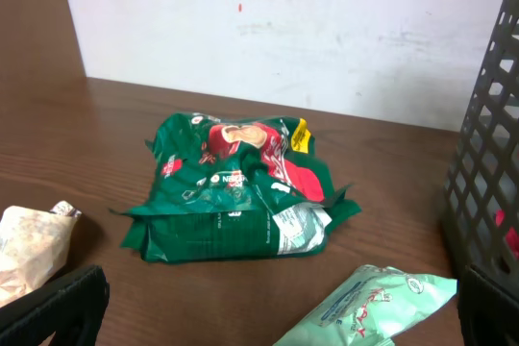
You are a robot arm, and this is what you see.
Prompt: What translation vector, in metres, points from the camera to the pale green packet? Axes: x right, y down, z forward.
Response: (0.088, 0.087, 0.215)

